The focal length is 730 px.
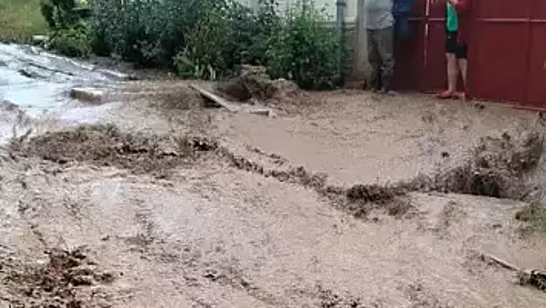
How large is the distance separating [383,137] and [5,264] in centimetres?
423

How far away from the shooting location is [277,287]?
3995 mm

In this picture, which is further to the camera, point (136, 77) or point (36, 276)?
point (136, 77)

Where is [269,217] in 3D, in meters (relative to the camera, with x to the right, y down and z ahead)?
(-0.02, 0.45, 5.12)

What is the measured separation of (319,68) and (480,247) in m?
5.66

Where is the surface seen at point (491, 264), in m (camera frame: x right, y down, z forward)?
(1.32, 0.67, 4.40)

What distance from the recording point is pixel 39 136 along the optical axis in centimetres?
714

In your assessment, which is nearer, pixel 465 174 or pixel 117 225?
pixel 117 225

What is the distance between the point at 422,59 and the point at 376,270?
5735mm

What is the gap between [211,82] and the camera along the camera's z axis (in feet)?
32.9

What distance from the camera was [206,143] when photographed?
6959 millimetres

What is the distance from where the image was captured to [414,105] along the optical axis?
8.66 meters

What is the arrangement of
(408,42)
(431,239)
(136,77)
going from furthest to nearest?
(136,77), (408,42), (431,239)

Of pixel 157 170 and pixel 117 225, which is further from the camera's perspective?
pixel 157 170

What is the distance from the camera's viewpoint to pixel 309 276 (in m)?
4.15

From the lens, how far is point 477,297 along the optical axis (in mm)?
3911

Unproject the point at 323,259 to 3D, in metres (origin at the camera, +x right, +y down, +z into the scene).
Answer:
(0.31, 0.64, 4.40)

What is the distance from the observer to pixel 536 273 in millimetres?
4180

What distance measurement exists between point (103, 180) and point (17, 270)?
1832mm

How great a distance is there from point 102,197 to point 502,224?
9.44 feet

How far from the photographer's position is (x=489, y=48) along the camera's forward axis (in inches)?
337

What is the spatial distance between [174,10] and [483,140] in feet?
21.8

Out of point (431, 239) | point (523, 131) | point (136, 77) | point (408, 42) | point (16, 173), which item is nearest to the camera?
point (431, 239)
